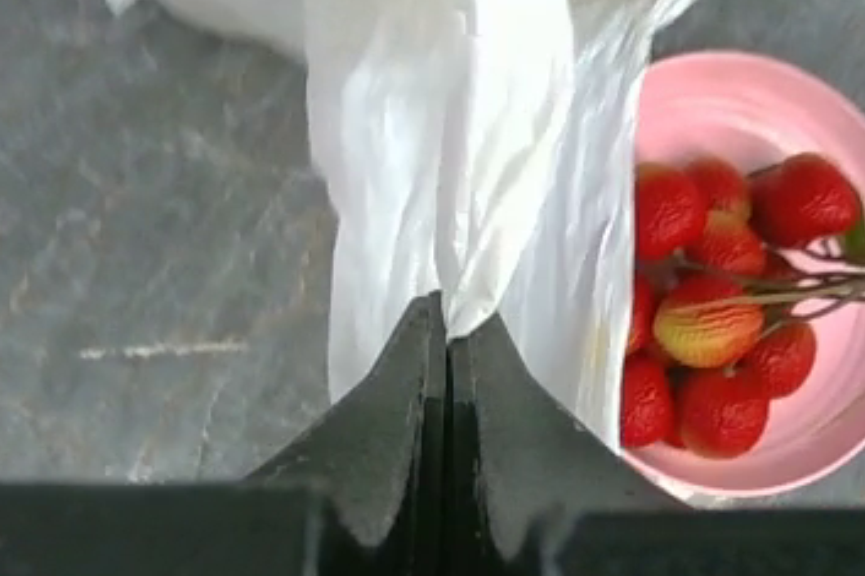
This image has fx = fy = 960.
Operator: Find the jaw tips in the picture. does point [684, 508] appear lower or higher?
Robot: Lower.
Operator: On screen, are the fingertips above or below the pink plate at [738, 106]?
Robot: Below.
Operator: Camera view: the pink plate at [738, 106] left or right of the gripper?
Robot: Right.
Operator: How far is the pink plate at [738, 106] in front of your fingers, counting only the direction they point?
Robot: 24.4 centimeters.
